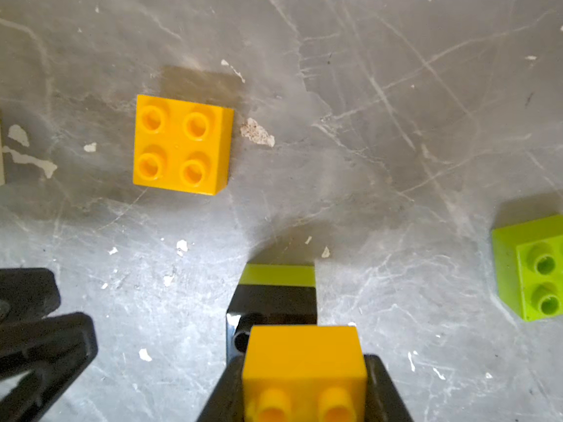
(1) Suppose a hand presses on the camera-view right side of the yellow brick at (181, 131) and shoves it sideways; will the yellow brick at (181, 131) go away from the gripper or toward the gripper?
Solution: away from the gripper
(2) In the image, which direction should the green brick at (546, 252) be nudged to increase its distance from the yellow brick at (181, 131), left or right?
Solution: right
